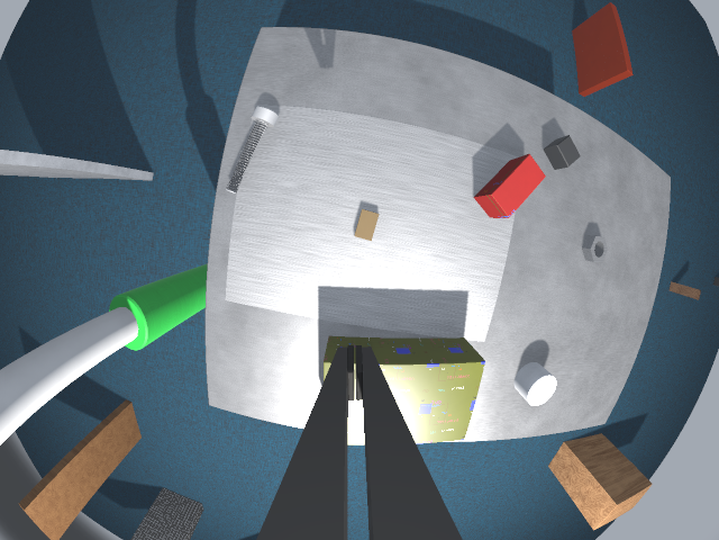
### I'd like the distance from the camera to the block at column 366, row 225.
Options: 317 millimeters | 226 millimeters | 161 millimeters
317 millimeters

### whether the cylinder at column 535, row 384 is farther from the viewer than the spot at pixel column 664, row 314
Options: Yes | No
No

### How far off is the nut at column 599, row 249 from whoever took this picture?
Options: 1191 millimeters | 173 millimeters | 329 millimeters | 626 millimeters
329 millimeters

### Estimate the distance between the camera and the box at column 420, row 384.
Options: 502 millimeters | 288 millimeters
288 millimeters

